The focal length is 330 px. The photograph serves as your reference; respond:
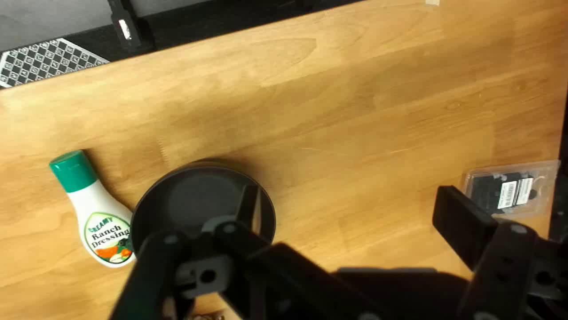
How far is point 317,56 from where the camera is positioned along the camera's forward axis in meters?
0.422

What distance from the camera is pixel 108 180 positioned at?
406 millimetres

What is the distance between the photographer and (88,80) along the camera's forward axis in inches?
14.32

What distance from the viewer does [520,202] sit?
602mm

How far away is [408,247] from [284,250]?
0.545m

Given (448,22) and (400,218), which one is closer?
(448,22)

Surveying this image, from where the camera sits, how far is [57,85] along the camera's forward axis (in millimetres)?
358

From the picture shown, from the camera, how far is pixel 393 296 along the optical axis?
8.6 cm

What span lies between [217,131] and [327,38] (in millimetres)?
186

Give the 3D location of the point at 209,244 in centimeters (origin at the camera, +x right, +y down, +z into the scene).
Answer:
(-2.6, 2.9, 11.3)

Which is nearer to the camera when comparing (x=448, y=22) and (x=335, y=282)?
(x=335, y=282)

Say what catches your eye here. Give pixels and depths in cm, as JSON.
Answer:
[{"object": "Creamy Ranch Dressing bottle", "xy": [107, 231], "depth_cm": 38.5}]

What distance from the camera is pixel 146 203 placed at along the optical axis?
0.376m

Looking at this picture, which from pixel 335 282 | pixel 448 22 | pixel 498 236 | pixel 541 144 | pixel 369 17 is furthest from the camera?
pixel 541 144

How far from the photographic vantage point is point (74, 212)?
408mm

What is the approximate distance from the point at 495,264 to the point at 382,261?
519mm

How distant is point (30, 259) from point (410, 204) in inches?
21.74

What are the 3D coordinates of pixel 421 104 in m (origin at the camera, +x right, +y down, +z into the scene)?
(0.203, -0.085, 0.486)
